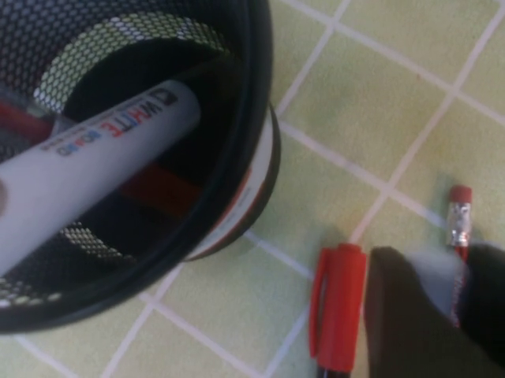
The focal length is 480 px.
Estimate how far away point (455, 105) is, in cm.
16.9
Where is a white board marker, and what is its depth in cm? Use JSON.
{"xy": [103, 174], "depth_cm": 10.2}
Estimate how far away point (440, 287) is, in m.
0.165
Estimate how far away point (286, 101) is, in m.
0.177
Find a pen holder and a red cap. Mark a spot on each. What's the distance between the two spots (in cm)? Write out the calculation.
Pen holder: at (254, 118), depth ≈ 8.2 cm
Red cap: at (339, 299), depth ≈ 16.0 cm
Difference in the image plane ≈ 5.7 cm
Depth difference = 16.0 − 8.2 = 7.8 cm
Straight-line distance = √(difference in the image plane² + depth difference²) = √(5.7² + 7.8²) = 9.7 cm
